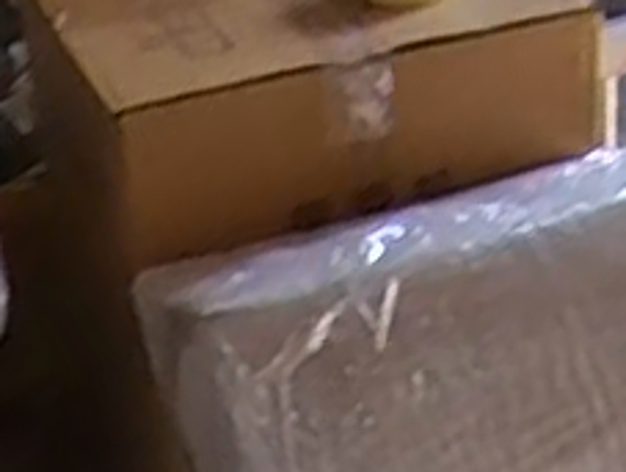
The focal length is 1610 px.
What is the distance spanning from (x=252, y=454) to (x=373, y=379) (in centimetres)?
11.9

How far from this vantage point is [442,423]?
135.3cm

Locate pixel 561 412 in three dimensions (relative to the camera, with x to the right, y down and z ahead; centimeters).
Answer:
(21.8, 15.5, 140.3)

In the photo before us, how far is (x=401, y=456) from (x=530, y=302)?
0.611 feet

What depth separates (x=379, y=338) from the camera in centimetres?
134.7

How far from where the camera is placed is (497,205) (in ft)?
4.872

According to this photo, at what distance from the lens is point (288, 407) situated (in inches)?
52.29

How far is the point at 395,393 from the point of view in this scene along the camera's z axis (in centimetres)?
133.9

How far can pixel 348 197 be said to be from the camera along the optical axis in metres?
1.728

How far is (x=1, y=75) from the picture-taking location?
2.311 meters

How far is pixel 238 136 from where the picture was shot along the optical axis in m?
1.606

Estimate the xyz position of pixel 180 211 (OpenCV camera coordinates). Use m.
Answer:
(-0.136, -0.025, 1.648)

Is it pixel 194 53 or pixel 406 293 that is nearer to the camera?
pixel 406 293

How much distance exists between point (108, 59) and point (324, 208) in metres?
0.293

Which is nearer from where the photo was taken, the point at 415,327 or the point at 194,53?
the point at 415,327

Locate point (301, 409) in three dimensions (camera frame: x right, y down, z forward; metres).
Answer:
(-0.009, 0.144, 1.329)

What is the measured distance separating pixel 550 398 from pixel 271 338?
25.6 cm

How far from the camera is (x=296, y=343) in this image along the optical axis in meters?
1.337

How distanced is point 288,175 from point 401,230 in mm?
241

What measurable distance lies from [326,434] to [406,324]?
11.7 centimetres
